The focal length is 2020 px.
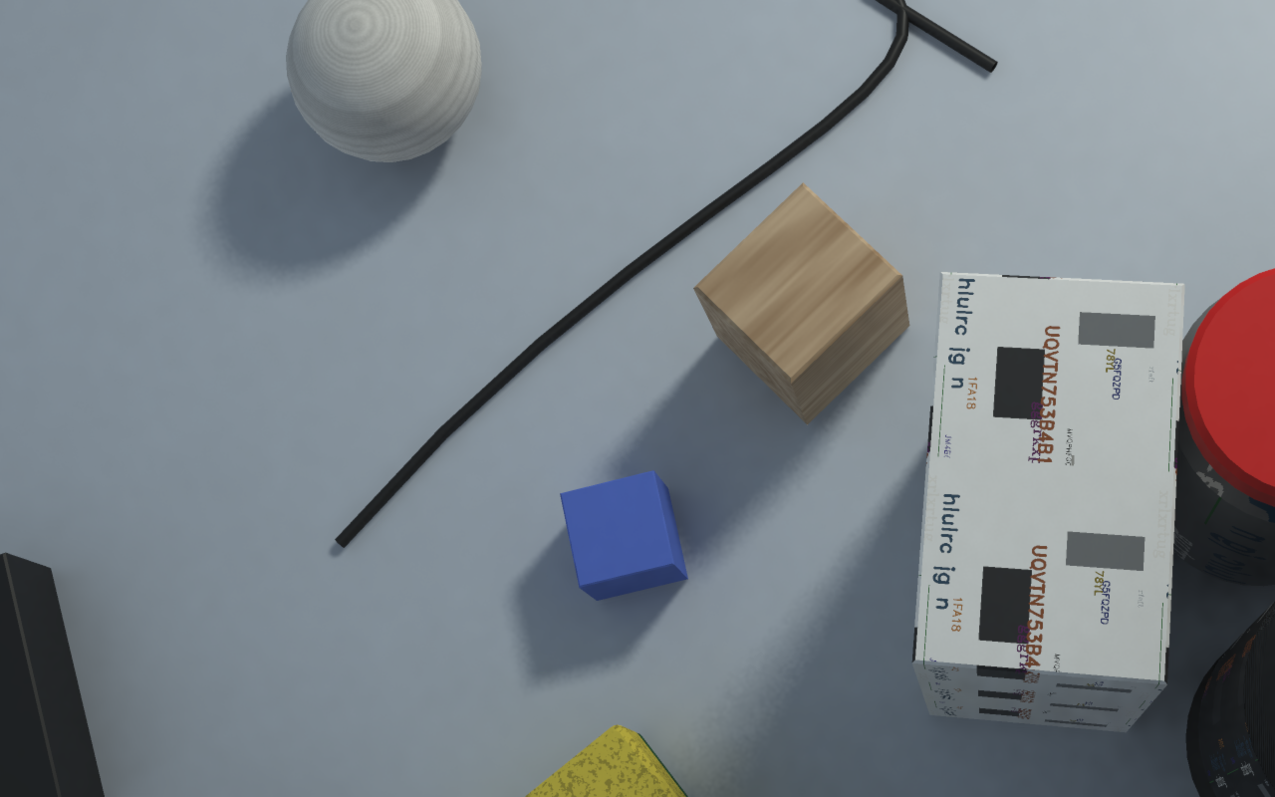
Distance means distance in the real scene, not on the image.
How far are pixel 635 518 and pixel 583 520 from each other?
1.7 centimetres

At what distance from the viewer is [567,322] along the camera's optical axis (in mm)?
691

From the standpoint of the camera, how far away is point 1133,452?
0.50 meters

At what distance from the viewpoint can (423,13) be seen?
2.189 feet

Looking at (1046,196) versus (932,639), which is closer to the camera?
(932,639)

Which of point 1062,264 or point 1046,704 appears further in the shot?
point 1062,264

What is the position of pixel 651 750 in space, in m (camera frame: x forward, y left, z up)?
(0.652, -0.005, -0.114)

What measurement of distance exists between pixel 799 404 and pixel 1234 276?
0.495 ft

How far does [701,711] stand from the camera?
65.7cm

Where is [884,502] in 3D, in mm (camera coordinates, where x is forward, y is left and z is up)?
(663, -81, -34)

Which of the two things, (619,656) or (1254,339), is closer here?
(1254,339)

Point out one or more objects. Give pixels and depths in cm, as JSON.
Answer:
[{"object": "cube", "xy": [624, 536], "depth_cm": 64.2}, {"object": "ball", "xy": [383, 74], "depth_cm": 66.1}]

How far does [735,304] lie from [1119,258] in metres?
0.14

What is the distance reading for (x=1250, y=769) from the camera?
0.50 metres

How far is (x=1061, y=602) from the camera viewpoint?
492 mm

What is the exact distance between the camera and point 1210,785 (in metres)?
0.59

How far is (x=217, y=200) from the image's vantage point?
2.392 ft

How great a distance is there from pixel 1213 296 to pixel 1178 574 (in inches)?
3.65
